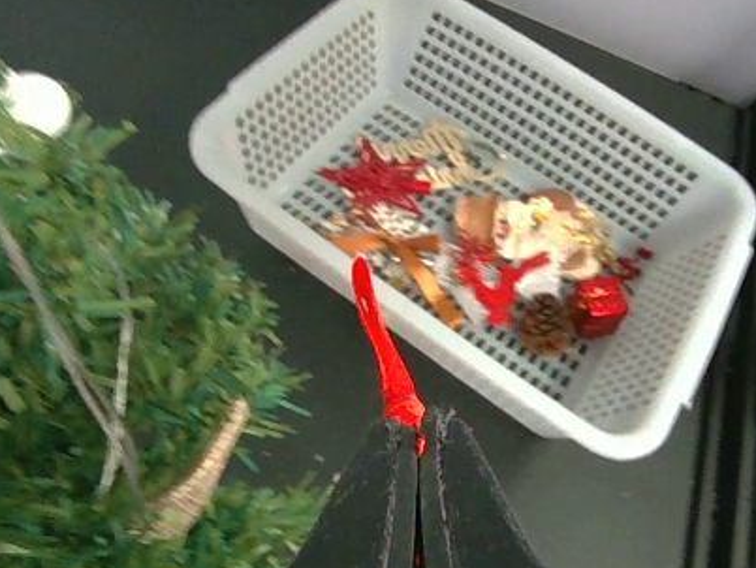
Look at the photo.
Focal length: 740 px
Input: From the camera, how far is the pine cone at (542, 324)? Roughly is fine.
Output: 52 cm
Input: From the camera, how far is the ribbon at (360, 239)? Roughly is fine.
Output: 54 cm
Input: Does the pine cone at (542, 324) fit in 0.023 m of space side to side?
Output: No
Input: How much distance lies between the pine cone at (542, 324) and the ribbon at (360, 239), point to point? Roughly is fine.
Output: 14 cm
